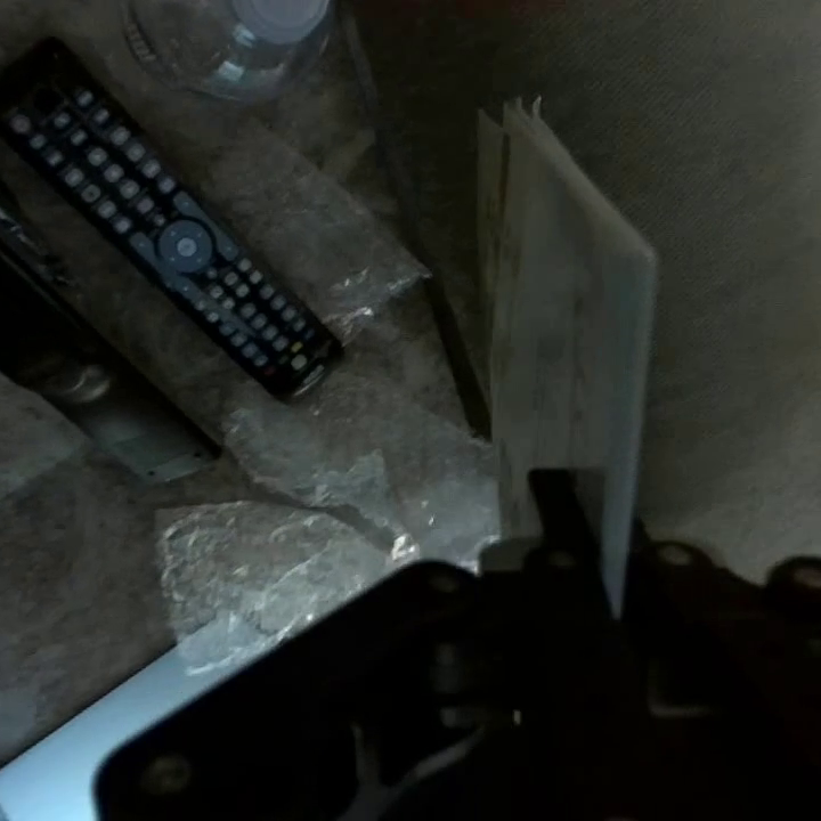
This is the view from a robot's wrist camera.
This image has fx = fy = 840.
Not the length, the width: how wide is the black remote control?

Maybe 4.3 cm.

How long is the black remote control from one end to the other?

About 20.3 cm, I think.

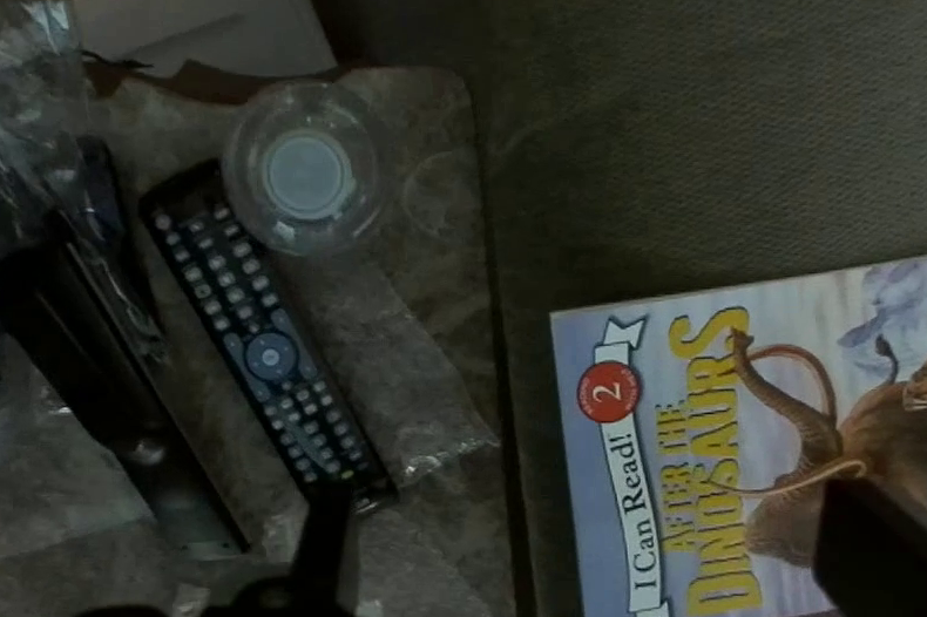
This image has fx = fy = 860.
Not the length, the width: how wide is the black pale-buttoned remote control?

Maybe 4.4 cm.

How long is the black pale-buttoned remote control from one end to the other?

About 20.2 cm, I think.

